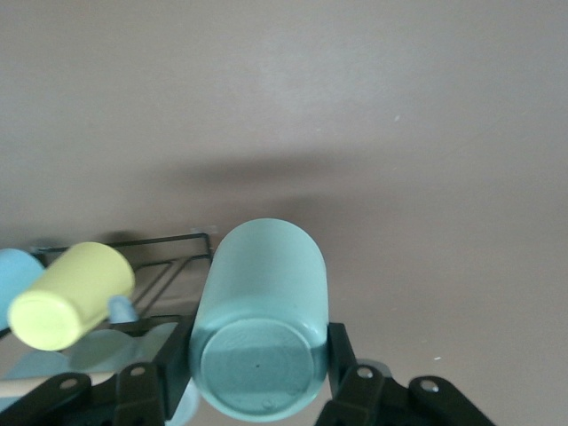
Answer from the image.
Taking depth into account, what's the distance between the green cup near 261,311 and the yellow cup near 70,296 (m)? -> 0.228 m
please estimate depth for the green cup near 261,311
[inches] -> 5.2 in
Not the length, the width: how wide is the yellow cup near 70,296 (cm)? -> 6.6 cm
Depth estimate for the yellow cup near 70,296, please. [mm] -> 282 mm
